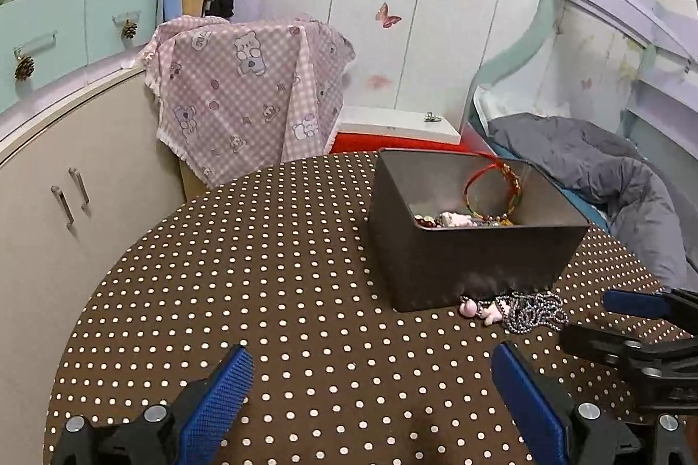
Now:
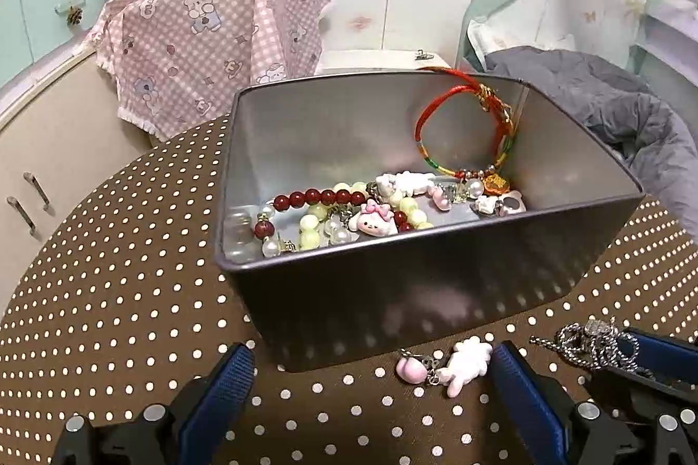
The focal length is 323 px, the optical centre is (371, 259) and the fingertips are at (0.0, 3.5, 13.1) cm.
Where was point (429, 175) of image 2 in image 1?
[468, 216]
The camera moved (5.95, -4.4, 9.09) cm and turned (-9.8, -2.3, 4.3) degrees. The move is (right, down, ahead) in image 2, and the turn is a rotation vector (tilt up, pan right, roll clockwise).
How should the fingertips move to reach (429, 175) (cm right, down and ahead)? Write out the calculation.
In image 1: (468, 216)
Lens distortion: small
Without the rotation = (468, 216) rotated by (9.8, 2.3, -4.3) degrees = (481, 149)
Shift in x = 481 - 429 = 52 px
Pixels from centre = 481 - 371 = 110 px
Depth = (focal length * move right - pixels from centre * move ahead) / shift = (323 * 5.95 - 110 * 9.09) / 52 = (1921.85 - 999.9) / 52 = 921.95 / 52 = 17.7 cm
Right of the camera ≈ 3.3 cm
Down from the camera ≈ -4.7 cm
Offset = (right, down, depth) - fingertips = (3.3, -4.7, 17.7) - (0.0, 3.5, 13.1) = (3.3, -8.2, 4.6) cm
Between the fingers? no
